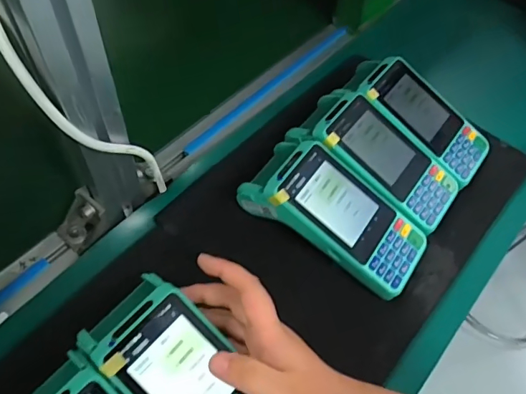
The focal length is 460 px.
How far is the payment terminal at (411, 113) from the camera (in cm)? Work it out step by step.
Edge pixels: (360, 64), (480, 165)
Actual span ≈ 16.7 cm
Span in pixels = √((480 − 360)² + (165 − 64)²) = 157 px
Distance = focal length × actual span / span in pixels = 460 × 16.7 / 157 = 48.9 cm
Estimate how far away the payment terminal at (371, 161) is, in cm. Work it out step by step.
Edge pixels: (319, 99), (448, 208)
Actual span ≈ 16.9 cm
Span in pixels = √((448 − 319)² + (208 − 99)²) = 169 px
Distance = focal length × actual span / span in pixels = 460 × 16.9 / 169 = 46.0 cm
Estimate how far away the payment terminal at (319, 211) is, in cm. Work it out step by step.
Edge pixels: (265, 166), (417, 264)
Actual span ≈ 16.5 cm
Span in pixels = √((417 − 265)² + (264 − 166)²) = 181 px
Distance = focal length × actual span / span in pixels = 460 × 16.5 / 181 = 41.9 cm
